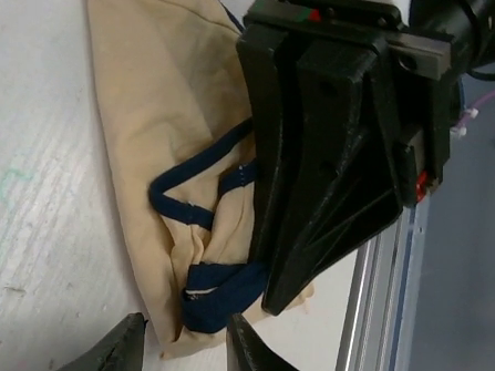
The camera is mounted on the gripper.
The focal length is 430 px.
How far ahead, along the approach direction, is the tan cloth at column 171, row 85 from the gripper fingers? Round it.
10 cm.
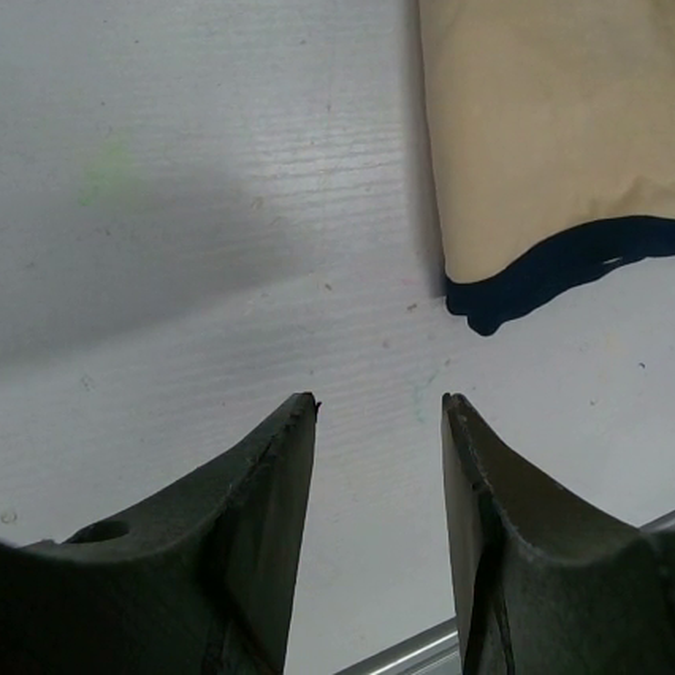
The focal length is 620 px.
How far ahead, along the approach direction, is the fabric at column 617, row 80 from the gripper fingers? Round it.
11 cm.
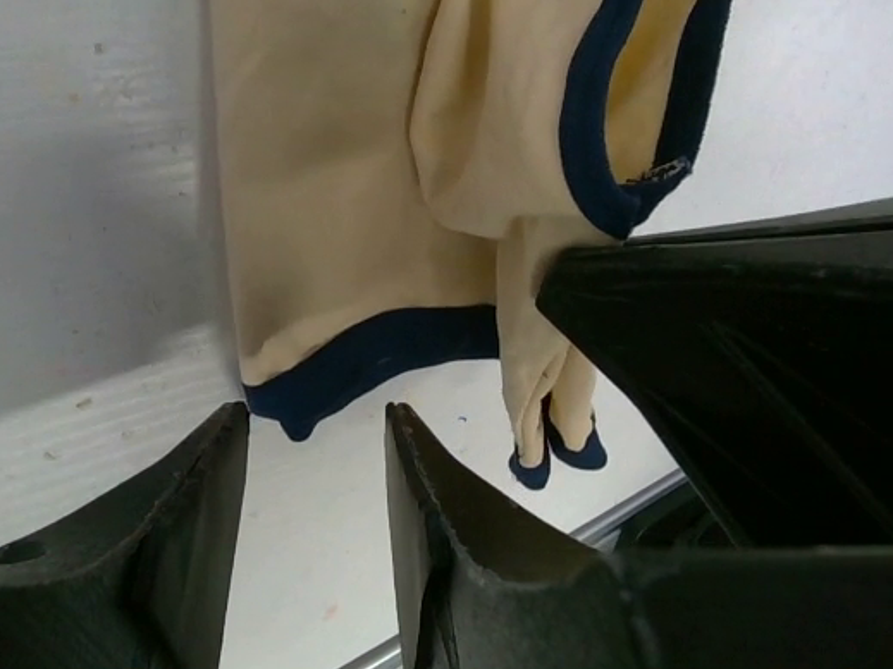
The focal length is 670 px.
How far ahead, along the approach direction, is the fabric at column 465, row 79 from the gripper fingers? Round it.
6 cm.
